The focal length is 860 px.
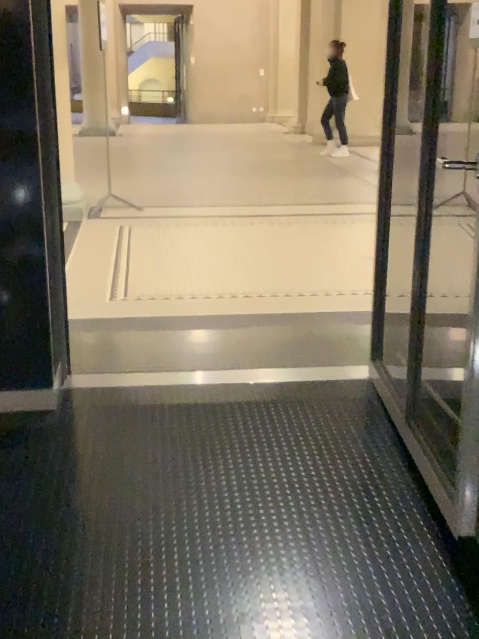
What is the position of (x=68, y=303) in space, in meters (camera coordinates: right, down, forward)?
(-0.93, -0.09, 4.63)

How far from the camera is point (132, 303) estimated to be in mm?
4690

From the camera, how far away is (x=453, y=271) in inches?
112

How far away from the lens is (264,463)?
300 centimetres

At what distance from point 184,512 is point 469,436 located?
92 centimetres

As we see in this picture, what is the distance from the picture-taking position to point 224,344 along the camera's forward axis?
4.19m

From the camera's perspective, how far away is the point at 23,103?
10.4 feet

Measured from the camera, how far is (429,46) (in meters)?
2.67

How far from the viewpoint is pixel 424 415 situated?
293 centimetres

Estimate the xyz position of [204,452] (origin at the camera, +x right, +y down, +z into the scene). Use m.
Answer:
(-0.13, 0.47, 3.07)

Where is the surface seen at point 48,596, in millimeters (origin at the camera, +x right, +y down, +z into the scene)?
(-512, 740, 2300)

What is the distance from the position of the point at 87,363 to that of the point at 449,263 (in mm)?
1774

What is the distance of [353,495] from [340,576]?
430mm

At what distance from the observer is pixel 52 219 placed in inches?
136

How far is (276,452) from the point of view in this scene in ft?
10.1

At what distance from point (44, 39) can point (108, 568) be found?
6.56 feet
